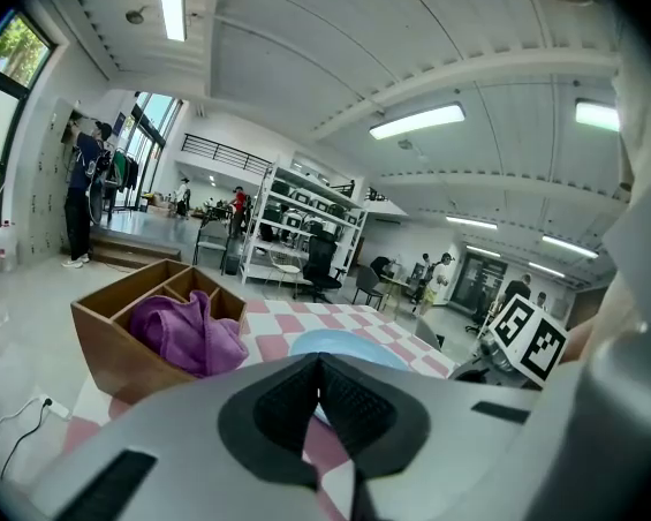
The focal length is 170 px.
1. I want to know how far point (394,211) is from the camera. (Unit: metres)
5.132
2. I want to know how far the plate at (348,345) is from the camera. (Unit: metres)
0.369
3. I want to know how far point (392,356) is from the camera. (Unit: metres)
0.338
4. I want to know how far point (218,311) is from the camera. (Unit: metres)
0.273
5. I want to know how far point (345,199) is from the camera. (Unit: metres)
3.290
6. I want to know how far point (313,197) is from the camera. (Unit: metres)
2.954
